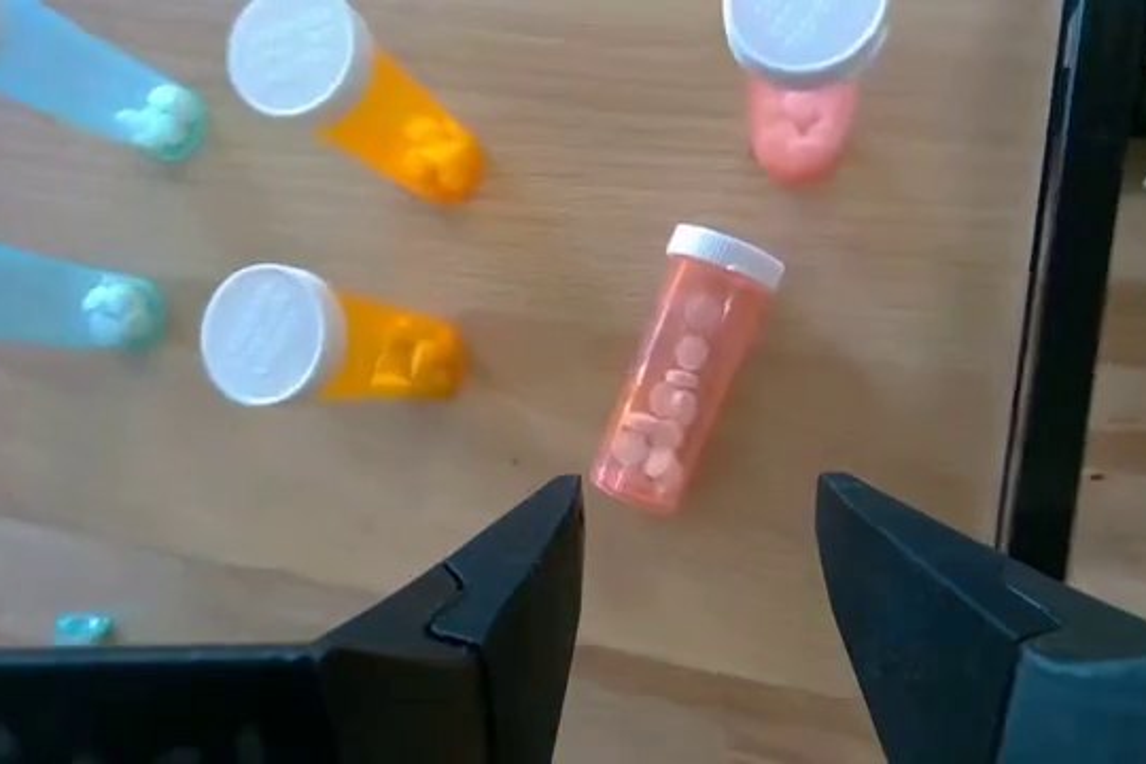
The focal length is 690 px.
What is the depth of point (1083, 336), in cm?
12.4
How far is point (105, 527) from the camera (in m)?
0.203
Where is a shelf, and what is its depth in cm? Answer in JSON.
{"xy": [1057, 319], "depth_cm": 12.4}
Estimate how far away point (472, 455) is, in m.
0.181
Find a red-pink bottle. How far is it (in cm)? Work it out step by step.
Pixel: (682, 372)
Endpoints: (642, 506), (733, 236)
Size in the image = sqrt((733 - 642)^2 + (506 - 236)^2) = 285 px
Physical size ≈ 6.4 cm
Depth = focal length * physical size / size in the image = 690 * 6.4 / 285 = 15.5 cm
